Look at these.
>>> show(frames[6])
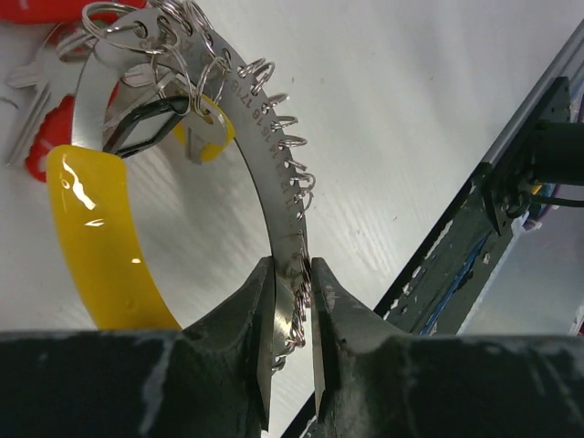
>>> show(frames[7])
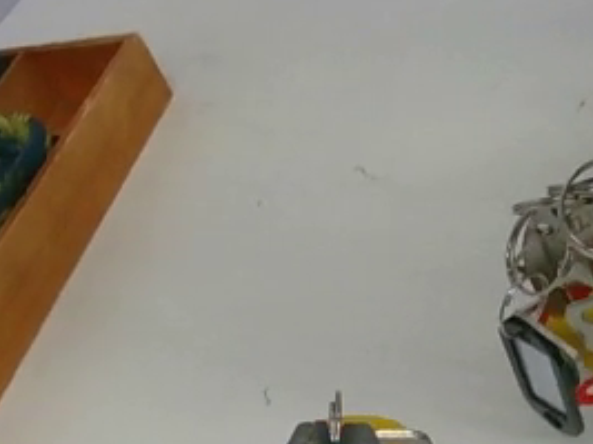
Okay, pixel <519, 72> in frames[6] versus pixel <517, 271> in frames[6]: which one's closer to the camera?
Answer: pixel <519, 72> in frames[6]
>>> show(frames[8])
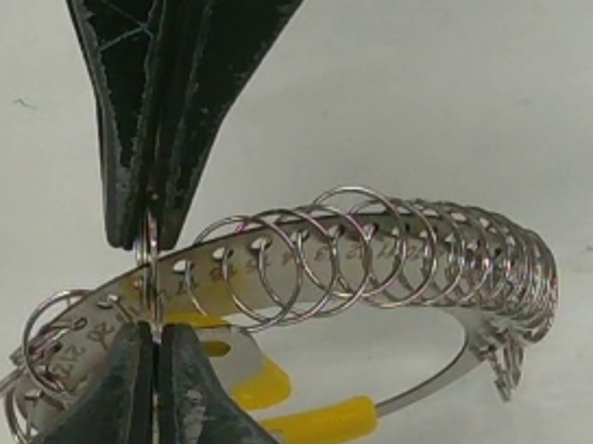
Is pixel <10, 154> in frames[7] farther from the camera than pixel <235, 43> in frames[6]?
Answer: Yes
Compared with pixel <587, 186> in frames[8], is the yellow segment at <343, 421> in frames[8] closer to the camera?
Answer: Yes
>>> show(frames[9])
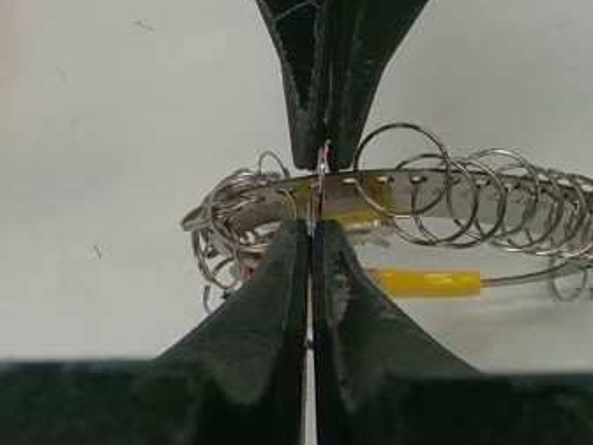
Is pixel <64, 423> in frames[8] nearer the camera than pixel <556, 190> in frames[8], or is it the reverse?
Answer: pixel <64, 423> in frames[8]
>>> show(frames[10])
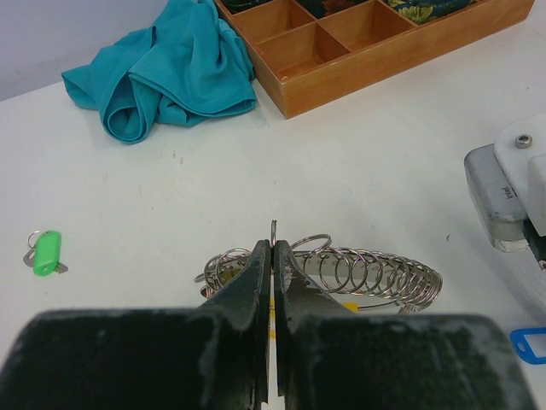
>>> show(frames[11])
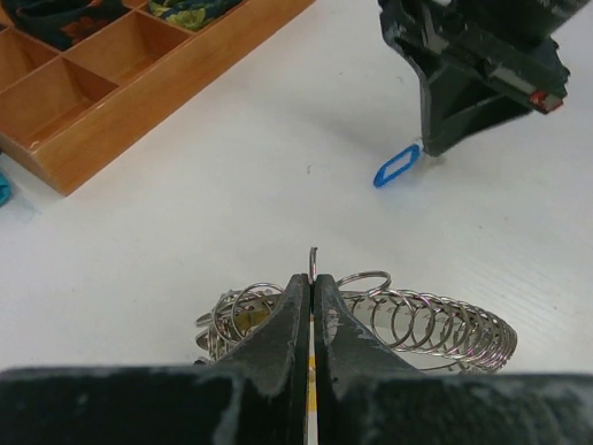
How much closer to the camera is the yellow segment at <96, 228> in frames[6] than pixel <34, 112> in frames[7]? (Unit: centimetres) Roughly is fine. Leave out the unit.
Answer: 49
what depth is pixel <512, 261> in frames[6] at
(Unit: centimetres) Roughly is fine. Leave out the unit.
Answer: 42
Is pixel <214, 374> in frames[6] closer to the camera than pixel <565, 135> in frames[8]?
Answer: Yes
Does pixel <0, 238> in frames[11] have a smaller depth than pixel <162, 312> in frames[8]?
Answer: No
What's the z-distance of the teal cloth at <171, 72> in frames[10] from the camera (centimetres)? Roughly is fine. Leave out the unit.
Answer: 37
